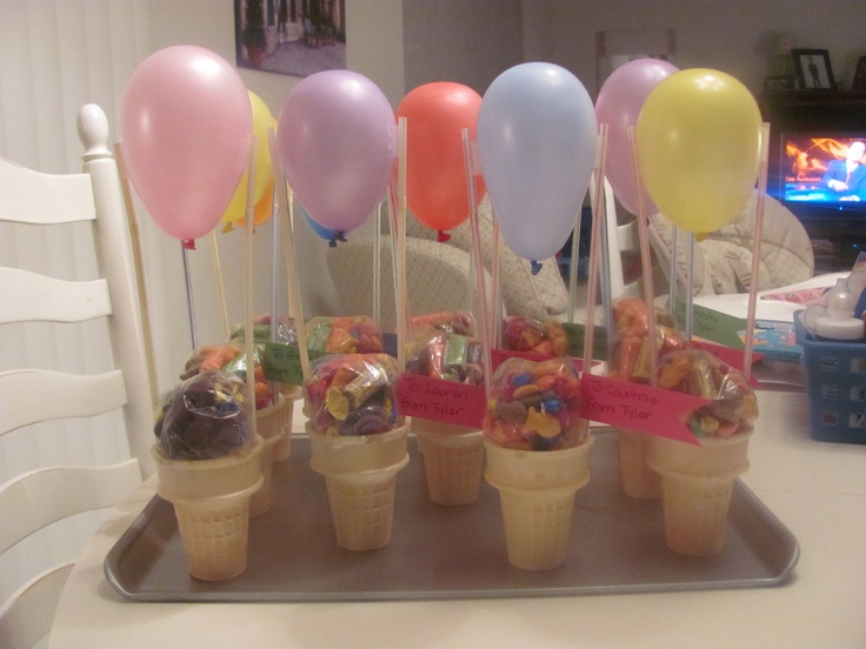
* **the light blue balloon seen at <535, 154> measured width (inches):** 2.4
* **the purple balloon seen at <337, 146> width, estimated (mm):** 66
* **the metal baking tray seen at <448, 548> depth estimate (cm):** 62.2
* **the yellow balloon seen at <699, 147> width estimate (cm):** 6.4
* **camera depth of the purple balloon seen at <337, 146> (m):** 0.651
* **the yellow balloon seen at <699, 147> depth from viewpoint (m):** 0.606
